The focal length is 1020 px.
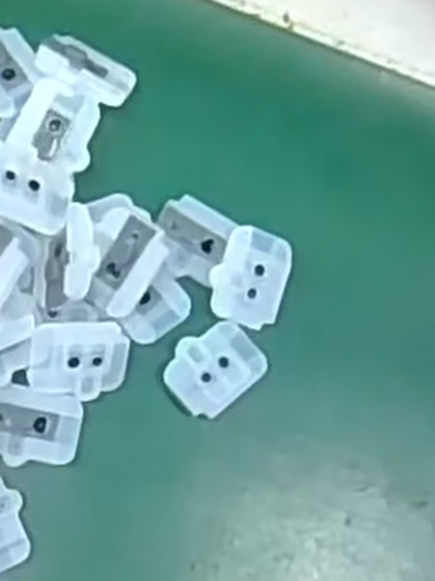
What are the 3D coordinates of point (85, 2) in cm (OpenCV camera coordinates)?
(-3.1, -6.6, 24.5)

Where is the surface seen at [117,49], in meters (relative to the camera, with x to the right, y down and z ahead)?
(-0.023, -0.055, 0.243)

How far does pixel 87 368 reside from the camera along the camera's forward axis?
218 mm

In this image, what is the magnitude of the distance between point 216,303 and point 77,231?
0.118 ft

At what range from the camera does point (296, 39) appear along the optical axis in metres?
0.252

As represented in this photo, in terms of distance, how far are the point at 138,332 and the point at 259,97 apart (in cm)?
6.6

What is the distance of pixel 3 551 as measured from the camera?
0.211 m

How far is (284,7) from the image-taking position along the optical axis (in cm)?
25.5

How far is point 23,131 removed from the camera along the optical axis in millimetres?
224

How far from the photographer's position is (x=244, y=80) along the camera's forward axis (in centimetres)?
24.8

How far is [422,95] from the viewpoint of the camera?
0.257 metres

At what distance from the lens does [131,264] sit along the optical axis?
0.715 ft

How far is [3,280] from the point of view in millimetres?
206

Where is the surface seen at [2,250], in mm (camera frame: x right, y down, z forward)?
(-44, -8, 207)
